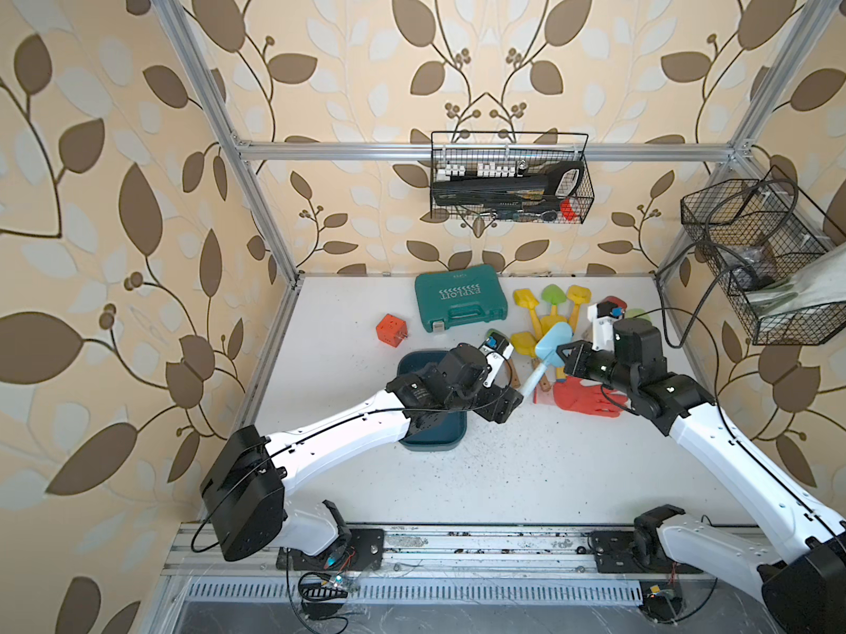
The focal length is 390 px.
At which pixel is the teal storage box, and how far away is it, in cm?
(449, 434), 83.7 cm
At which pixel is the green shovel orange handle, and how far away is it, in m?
(552, 294), 1.172 m
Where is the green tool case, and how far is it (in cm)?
(466, 295), 111.4 cm
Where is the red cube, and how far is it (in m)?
(391, 329), 1.035 m
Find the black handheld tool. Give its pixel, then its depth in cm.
(558, 179), 86.9 cm
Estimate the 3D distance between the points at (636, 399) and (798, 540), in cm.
22.1
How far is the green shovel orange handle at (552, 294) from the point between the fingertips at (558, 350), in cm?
40.7
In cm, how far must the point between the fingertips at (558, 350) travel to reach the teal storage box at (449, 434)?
29.2
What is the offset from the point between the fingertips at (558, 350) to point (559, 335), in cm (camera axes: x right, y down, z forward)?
0.1, -3.2, -0.8
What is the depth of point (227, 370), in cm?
94.4
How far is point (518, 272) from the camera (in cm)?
125.4
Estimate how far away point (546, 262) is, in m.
1.226
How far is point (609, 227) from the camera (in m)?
1.124
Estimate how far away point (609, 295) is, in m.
1.184
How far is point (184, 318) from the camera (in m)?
0.797
